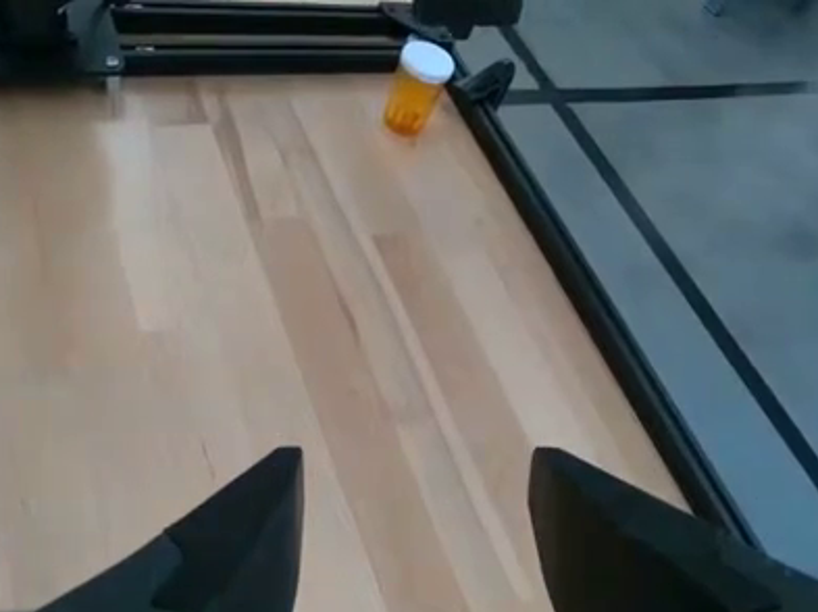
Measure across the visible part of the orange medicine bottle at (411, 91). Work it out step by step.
True span ~ 7.7 cm
Edges: (393, 130), (435, 44)
Span in pixels = sqrt((435 - 393)**2 + (130 - 44)**2) = 96 px
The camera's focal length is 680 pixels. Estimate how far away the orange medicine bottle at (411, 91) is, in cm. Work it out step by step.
Distance = focal length * true span / span in pixels = 680 * 7.7 / 96 = 54.5 cm
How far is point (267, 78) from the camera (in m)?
0.597
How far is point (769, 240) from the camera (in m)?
2.115
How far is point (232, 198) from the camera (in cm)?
51.6
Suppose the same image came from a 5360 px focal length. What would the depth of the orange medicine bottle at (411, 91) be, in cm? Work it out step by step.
Distance = focal length * true span / span in pixels = 5360 * 7.7 / 96 = 429.9 cm
